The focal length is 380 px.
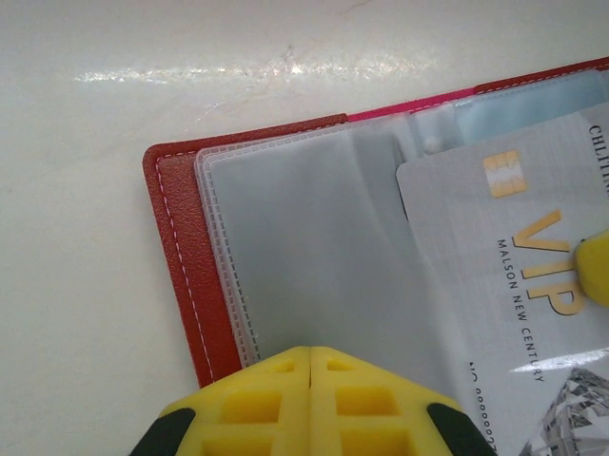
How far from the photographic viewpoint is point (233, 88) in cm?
11.0

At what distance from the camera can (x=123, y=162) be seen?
4.03 inches

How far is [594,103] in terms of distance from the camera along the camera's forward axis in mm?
120

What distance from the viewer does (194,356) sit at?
0.097 meters

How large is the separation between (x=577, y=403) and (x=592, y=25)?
0.127m

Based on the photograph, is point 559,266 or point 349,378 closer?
point 349,378

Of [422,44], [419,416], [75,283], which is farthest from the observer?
[422,44]

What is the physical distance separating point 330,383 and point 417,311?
41 mm

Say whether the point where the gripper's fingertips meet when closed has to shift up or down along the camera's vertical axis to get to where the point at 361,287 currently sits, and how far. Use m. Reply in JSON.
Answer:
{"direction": "up", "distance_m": 0.019}

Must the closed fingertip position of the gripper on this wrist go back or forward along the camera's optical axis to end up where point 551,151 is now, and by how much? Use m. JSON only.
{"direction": "forward", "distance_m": 0.019}

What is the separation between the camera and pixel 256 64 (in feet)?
0.366

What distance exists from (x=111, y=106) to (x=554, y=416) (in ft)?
0.498

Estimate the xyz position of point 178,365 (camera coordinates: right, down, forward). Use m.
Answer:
(-0.033, 0.036, 0.098)

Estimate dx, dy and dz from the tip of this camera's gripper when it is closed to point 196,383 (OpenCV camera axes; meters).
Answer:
(-0.030, 0.006, 0.005)

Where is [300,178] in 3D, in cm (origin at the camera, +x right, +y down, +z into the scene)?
(-0.1, -1.3, 10.2)

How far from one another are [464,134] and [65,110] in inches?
4.56

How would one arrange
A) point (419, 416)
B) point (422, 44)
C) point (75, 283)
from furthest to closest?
point (422, 44) → point (75, 283) → point (419, 416)

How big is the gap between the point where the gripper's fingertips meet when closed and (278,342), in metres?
0.011

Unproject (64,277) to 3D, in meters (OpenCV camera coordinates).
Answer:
(-0.063, 0.013, 0.097)

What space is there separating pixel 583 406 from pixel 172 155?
0.135 metres

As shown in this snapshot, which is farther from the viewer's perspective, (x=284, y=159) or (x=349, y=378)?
(x=284, y=159)

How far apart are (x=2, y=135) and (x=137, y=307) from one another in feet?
0.191

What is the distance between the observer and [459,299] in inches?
4.09

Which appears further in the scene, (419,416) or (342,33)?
(342,33)

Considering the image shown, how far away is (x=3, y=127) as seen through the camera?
0.099m

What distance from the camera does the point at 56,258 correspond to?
0.097 metres

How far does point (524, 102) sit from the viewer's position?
0.119m
